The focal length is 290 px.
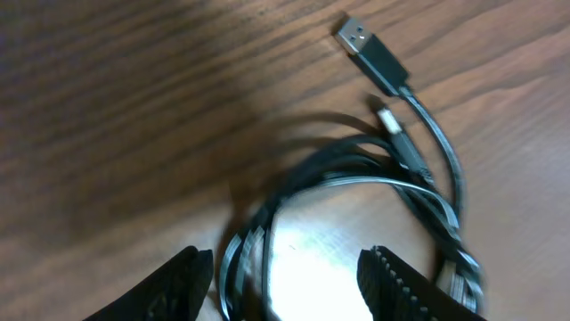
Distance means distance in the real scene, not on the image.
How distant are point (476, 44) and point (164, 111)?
161 mm

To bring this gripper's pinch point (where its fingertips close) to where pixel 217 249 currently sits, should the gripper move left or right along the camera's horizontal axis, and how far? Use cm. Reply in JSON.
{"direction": "left", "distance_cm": 3.0}

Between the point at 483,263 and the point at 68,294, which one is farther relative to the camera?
the point at 483,263

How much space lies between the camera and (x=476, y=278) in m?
0.16

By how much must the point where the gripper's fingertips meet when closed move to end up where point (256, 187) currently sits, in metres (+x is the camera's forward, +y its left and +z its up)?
(0.035, 0.013, 0.022)

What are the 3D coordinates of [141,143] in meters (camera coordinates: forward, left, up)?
(0.117, 0.059, 0.007)

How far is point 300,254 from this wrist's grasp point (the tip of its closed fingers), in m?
0.05

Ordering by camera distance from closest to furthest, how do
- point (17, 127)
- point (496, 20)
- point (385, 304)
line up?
point (385, 304)
point (17, 127)
point (496, 20)

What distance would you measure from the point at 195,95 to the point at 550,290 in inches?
9.56

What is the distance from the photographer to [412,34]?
0.471 ft

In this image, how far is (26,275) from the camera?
111 mm

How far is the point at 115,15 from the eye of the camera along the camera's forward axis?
11.1 cm

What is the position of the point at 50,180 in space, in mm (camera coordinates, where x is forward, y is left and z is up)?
(110, 91, -8)

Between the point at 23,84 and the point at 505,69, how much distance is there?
22.7 centimetres

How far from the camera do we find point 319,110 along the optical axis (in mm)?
135

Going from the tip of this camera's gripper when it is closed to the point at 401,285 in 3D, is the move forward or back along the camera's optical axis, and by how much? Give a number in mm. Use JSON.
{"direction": "back", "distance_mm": 27}

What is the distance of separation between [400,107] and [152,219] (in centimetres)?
12.7

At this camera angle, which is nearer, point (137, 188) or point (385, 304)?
point (385, 304)

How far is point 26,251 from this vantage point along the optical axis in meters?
0.11

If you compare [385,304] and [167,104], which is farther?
[167,104]

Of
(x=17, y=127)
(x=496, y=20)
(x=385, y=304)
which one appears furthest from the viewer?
(x=496, y=20)

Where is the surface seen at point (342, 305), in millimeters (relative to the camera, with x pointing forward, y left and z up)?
(147, -28, -73)

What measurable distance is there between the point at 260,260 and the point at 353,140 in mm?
71

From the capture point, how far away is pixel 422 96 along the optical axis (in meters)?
0.15

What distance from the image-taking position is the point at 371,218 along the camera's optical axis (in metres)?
0.15

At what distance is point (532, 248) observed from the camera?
177 millimetres

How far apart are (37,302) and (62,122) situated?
72 mm
